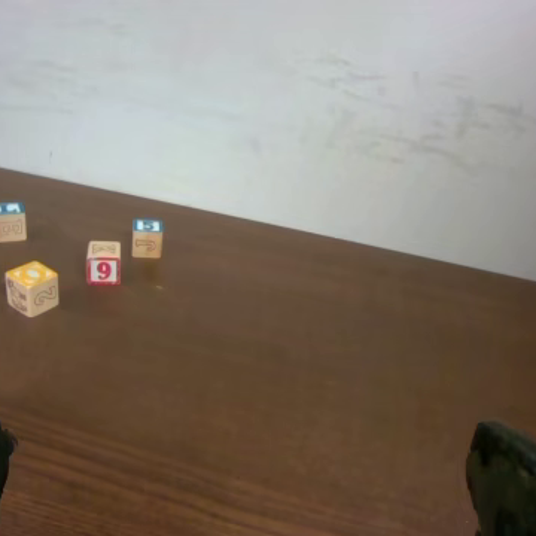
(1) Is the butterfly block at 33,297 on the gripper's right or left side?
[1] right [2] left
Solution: [2]
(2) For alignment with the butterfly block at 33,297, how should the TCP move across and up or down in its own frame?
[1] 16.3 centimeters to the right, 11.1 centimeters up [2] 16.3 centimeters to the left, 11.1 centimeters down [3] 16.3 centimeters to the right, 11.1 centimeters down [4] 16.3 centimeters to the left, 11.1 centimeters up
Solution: [2]
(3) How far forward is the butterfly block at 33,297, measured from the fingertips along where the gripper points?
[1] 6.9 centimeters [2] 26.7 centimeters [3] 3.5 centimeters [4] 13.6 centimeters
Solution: [2]
